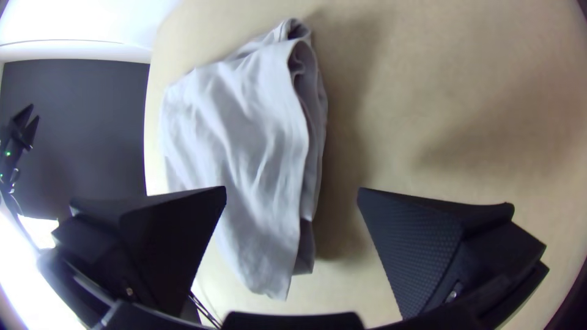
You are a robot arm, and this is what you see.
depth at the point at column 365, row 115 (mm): 136
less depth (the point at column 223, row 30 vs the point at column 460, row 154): point at column 460, row 154
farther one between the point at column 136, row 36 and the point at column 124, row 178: point at column 124, row 178
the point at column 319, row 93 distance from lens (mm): 147
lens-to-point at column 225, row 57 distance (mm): 239
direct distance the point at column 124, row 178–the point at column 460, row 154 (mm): 1881
